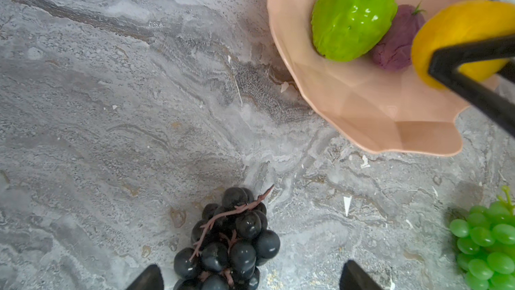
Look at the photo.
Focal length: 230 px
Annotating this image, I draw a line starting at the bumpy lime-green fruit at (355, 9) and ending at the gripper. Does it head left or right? Left
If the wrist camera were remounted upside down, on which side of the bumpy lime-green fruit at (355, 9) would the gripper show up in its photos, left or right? Right
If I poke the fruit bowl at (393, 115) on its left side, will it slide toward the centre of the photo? No
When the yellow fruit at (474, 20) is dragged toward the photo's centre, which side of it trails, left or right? Right
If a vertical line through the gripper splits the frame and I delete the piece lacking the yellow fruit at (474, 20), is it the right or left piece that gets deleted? Left
